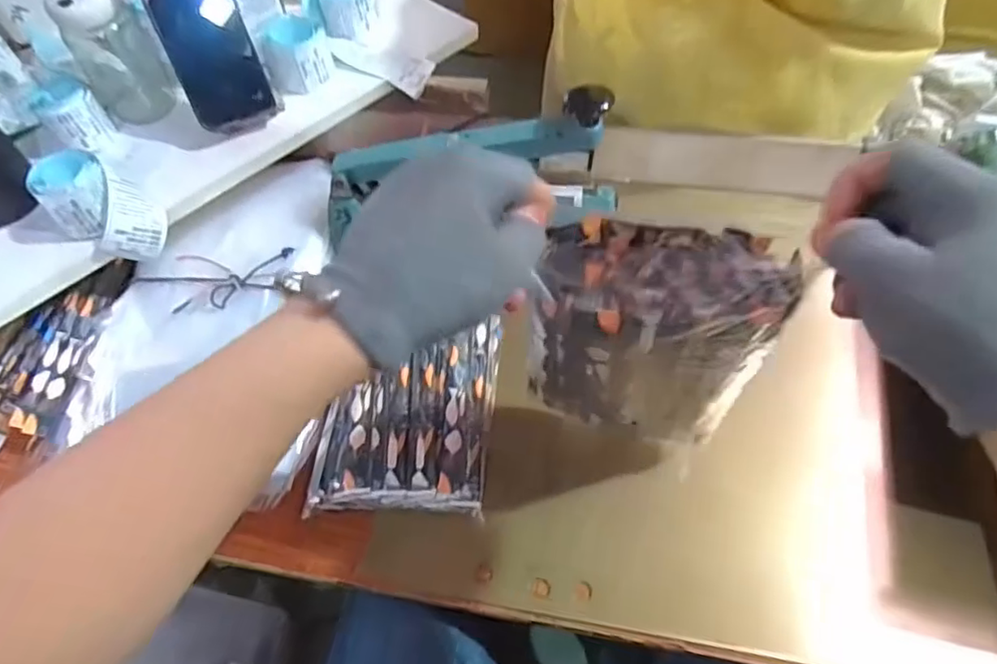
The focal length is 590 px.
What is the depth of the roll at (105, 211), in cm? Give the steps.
Opposite edges: (33, 163), (160, 254)
Physical size ≈ 14.5 cm
Size in pixels = sqrt((160 - 33)^2 + (254 - 163)^2) = 156 px
Depth = focal length * physical size / size in pixels = 590 * 14.5 / 156 = 54.8 cm
